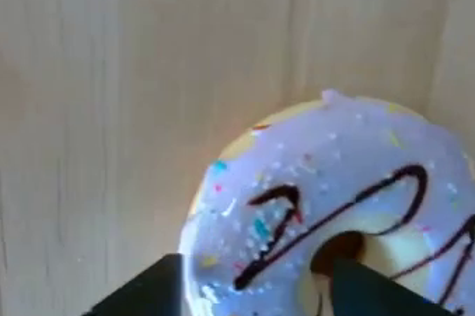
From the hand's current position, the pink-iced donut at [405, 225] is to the right.
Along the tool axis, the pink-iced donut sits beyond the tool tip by 0.3 inches.
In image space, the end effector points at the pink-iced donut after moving up.
